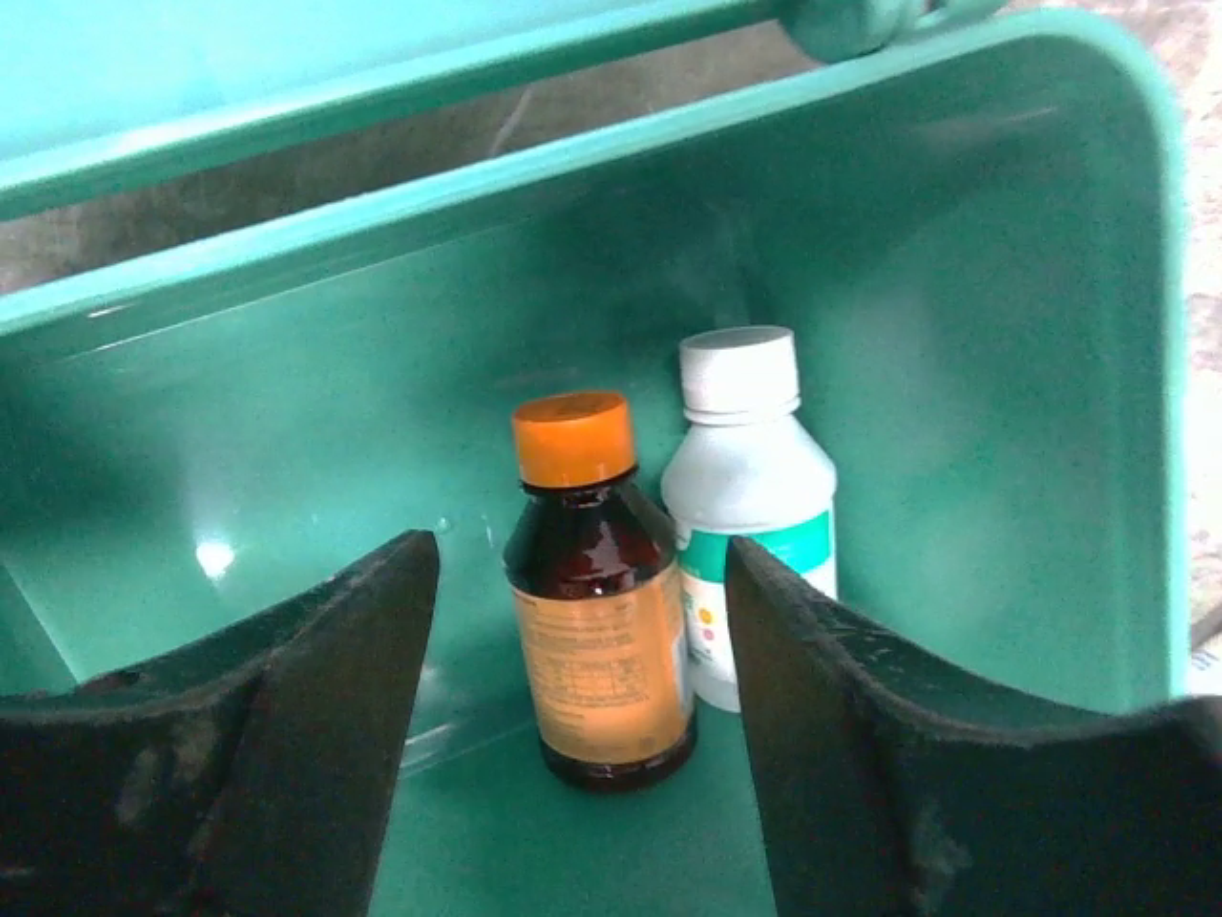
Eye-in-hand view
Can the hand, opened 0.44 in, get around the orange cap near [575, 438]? no
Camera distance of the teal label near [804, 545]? 18.6 cm
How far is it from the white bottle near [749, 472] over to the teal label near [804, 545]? 2.3 cm
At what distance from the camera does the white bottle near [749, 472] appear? 18.3 cm
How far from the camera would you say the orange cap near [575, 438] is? 17.0 cm
